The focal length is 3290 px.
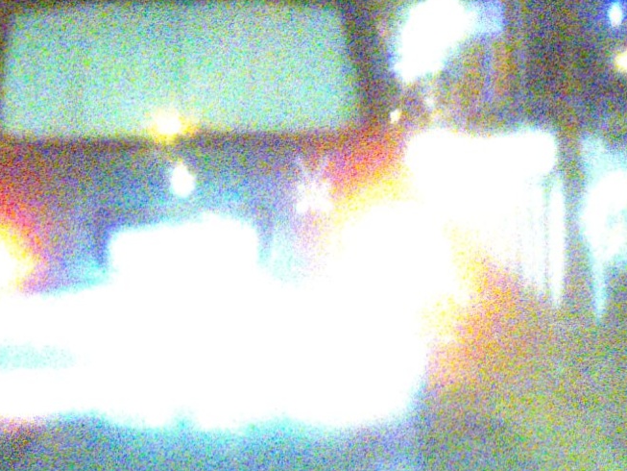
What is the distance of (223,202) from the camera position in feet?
38.2

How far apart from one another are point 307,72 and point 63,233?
3.41ft

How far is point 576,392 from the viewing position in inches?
632

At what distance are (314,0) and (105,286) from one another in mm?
1269

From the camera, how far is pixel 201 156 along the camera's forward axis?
1161 centimetres

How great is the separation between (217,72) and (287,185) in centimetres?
49

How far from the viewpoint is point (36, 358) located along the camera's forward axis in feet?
37.8

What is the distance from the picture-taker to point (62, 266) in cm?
1166

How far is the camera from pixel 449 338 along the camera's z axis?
11.8 m

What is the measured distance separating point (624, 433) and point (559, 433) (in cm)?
37

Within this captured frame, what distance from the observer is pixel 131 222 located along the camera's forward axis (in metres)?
11.7

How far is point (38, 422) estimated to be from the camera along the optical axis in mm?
11562

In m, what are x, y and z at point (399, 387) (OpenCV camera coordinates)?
(0.31, 0.53, 11.64)

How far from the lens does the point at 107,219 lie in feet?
38.1

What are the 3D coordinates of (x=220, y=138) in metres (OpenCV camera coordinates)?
(-0.33, -0.34, 11.66)

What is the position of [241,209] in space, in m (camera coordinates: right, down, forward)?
(-0.26, -0.09, 11.66)

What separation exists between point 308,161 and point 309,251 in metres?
0.32

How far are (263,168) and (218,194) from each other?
0.61 feet
